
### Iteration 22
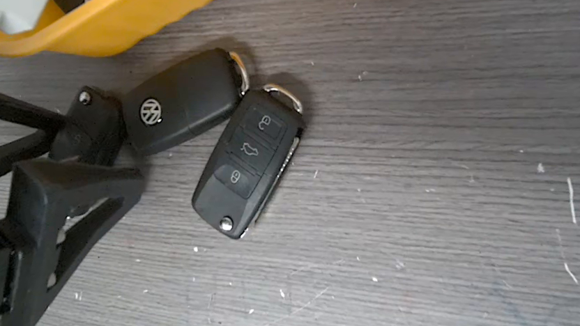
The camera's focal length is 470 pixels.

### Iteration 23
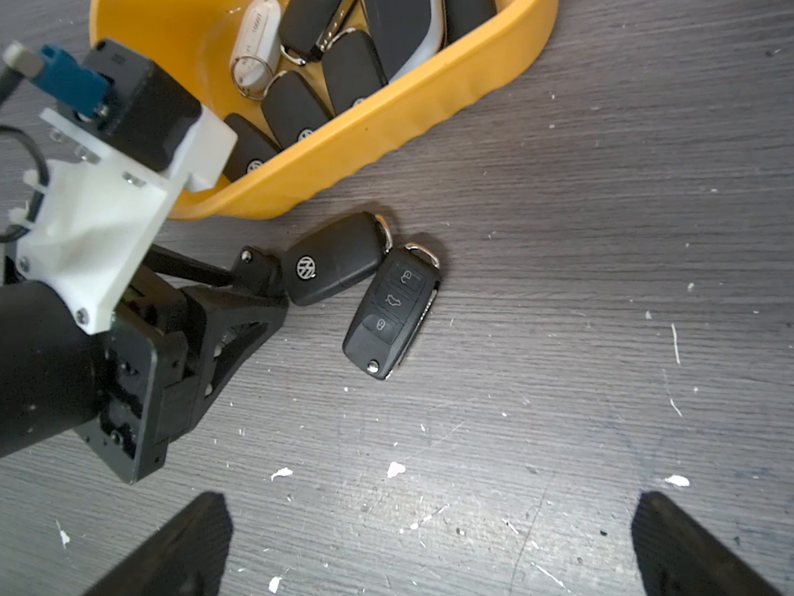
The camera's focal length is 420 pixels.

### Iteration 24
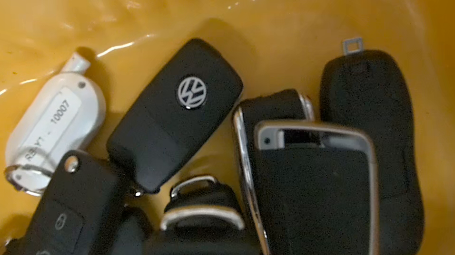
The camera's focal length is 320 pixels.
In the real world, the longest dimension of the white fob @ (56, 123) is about 5.2 cm.
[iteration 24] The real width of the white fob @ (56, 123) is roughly 2.8 cm.
